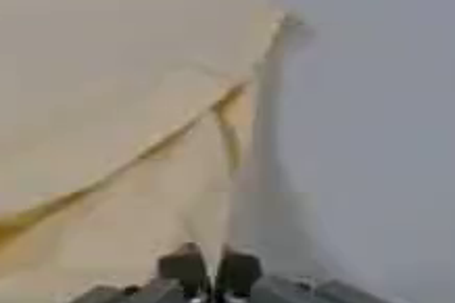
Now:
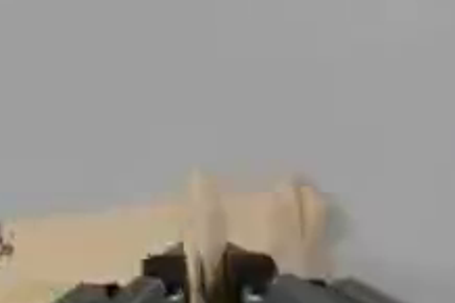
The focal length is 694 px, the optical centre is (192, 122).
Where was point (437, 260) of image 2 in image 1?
out of view
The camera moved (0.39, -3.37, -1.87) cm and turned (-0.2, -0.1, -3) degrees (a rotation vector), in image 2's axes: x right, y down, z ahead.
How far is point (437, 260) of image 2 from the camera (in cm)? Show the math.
In image 1: out of view, so can't triangulate
Depth by eye ≈ 28.1 cm
